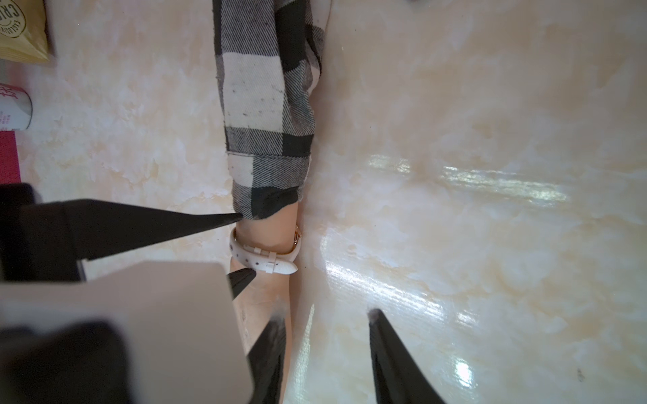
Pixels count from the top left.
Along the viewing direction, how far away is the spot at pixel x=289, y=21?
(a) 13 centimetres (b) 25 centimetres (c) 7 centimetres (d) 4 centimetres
a
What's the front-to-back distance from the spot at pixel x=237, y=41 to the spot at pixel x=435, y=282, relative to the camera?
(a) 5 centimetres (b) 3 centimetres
b
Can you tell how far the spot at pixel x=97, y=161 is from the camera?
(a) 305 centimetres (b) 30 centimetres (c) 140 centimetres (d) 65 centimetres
b
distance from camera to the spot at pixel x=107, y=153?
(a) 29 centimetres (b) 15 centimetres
a
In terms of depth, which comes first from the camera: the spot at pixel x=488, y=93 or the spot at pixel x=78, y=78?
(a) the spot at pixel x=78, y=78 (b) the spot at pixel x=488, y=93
b
